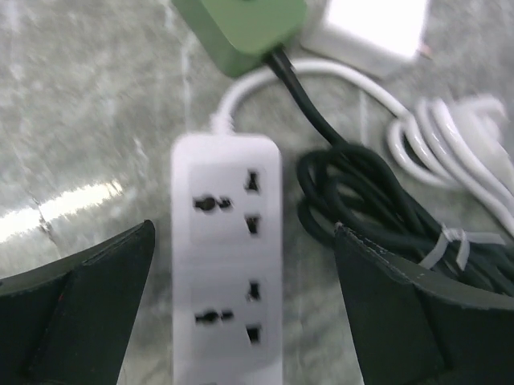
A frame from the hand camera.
If someone slid the white adapter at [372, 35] over to the power strip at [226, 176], would it travel up or down in the frame? down
In this wrist-camera shot, is the power strip to the right or the left of the white adapter? left
